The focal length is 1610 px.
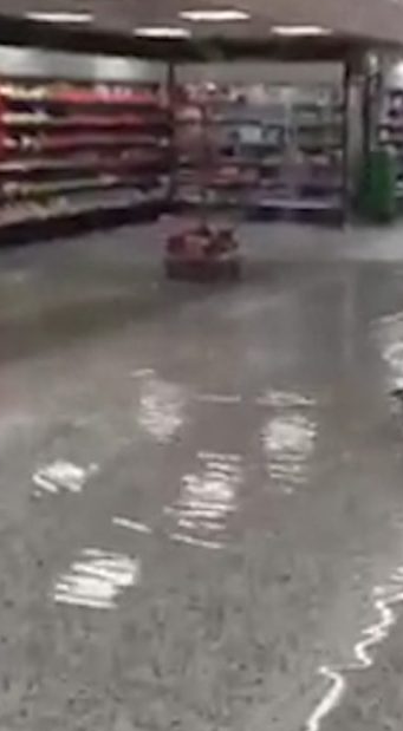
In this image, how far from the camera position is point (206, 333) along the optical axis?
9.69 metres

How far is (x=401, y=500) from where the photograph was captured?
5.49 m

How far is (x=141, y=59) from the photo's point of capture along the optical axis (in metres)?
19.2

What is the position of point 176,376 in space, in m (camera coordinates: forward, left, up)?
(8.13, 0.13, -0.05)

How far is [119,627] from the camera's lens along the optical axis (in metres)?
4.17

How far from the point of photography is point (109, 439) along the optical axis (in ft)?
21.5

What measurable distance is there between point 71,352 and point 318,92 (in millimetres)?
10730

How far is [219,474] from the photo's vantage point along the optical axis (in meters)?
5.93

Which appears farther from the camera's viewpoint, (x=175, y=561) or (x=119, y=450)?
(x=119, y=450)

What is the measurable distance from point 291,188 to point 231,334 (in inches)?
383

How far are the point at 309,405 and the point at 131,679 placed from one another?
365 centimetres

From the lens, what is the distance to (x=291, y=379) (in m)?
8.02

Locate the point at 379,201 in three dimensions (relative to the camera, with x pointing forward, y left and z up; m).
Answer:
(19.63, -2.19, 2.01)

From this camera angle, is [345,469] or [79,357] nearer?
[345,469]

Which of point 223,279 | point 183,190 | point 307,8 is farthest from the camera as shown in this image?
point 183,190

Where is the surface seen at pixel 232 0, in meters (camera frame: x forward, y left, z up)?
(9.07, -0.17, 2.07)

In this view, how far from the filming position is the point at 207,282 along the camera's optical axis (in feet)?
41.3

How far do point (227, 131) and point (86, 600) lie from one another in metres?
15.7

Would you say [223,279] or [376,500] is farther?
[223,279]

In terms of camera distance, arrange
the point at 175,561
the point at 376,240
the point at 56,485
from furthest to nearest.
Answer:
the point at 376,240
the point at 56,485
the point at 175,561

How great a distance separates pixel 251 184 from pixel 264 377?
454 inches

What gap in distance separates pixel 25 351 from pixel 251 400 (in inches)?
76.3

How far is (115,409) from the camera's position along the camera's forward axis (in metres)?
7.21
